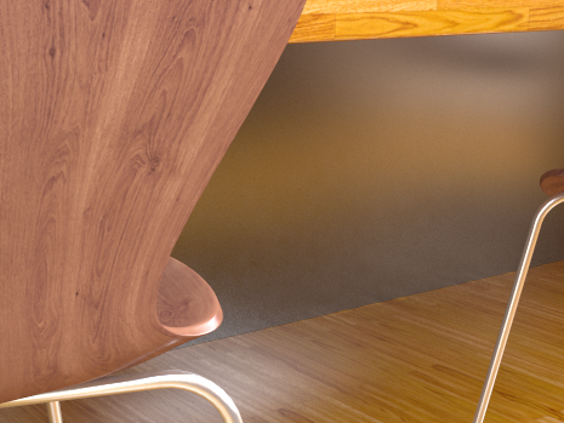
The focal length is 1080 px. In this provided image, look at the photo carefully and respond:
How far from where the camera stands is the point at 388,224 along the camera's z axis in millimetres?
2043

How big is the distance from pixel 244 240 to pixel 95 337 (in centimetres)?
121

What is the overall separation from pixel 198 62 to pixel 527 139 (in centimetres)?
173

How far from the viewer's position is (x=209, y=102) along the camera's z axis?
622 mm

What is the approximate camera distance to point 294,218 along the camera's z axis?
1.89 metres

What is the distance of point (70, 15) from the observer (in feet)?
1.77

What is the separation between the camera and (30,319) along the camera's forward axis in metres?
0.59

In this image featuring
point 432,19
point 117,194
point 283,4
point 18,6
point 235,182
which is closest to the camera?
point 18,6

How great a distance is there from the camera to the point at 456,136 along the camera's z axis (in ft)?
6.93

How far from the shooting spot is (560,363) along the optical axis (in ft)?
5.81

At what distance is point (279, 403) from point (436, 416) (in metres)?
0.23

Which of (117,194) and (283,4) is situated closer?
(117,194)

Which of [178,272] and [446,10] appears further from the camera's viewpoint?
[446,10]

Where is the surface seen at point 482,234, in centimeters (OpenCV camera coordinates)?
(40, 5, 222)

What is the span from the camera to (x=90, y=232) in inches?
23.5

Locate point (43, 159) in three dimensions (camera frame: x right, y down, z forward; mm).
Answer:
(-125, -27, 559)

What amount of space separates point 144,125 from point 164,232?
0.23 ft

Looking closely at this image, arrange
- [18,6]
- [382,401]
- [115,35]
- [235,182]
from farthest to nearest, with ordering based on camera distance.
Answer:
[235,182], [382,401], [115,35], [18,6]

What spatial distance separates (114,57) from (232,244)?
1260mm

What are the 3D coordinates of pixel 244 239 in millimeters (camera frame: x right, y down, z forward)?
(-64, 48, 1832)

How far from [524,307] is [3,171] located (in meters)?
1.64

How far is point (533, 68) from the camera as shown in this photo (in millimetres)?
2213

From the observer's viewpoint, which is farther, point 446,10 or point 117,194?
point 446,10
